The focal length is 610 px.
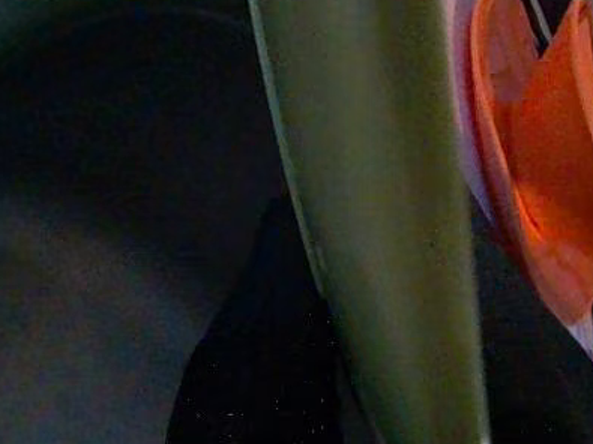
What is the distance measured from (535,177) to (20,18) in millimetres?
296

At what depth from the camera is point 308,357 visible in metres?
0.066

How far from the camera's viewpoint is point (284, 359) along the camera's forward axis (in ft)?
0.217

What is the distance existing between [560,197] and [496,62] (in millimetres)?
99

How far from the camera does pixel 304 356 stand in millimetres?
66

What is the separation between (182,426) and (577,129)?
0.966 ft

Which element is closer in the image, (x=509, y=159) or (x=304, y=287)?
(x=304, y=287)

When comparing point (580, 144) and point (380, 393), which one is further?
point (580, 144)

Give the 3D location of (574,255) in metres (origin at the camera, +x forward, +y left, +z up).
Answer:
(0.366, -0.170, -0.021)

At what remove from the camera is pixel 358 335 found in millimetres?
65

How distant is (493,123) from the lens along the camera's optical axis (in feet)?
1.109

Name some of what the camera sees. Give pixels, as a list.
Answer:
- plate (365, 140)

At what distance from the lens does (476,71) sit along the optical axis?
32.3 centimetres

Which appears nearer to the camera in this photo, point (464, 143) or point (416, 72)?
point (416, 72)

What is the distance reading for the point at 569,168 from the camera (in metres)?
0.315

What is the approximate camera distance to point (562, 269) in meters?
0.364

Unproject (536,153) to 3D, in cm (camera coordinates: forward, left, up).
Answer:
(33.6, -13.7, 3.9)
